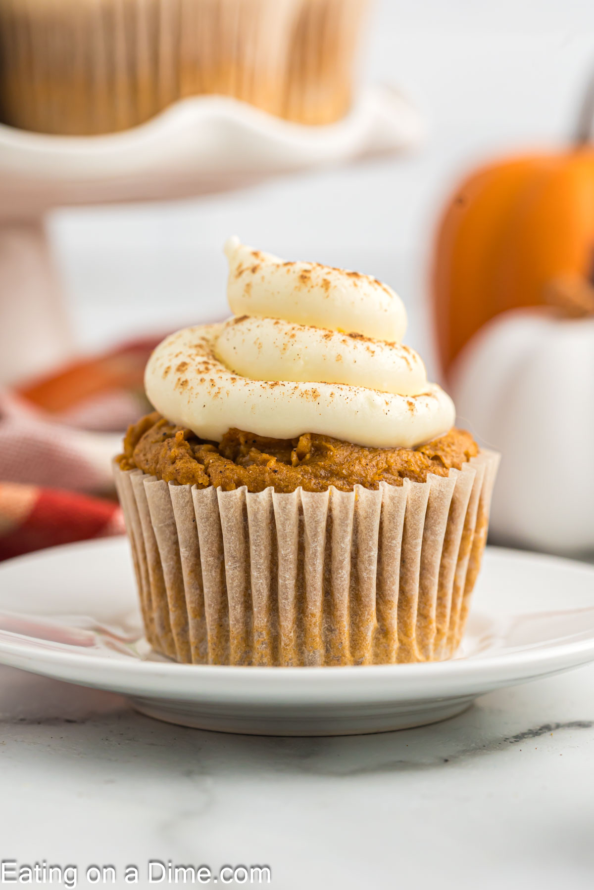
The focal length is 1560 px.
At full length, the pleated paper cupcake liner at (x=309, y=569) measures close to 0.062 meters.
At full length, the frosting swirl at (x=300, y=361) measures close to 0.053 meters.
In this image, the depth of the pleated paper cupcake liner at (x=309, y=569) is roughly 0.274 meters.
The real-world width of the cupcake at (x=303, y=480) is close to 0.066 meters.
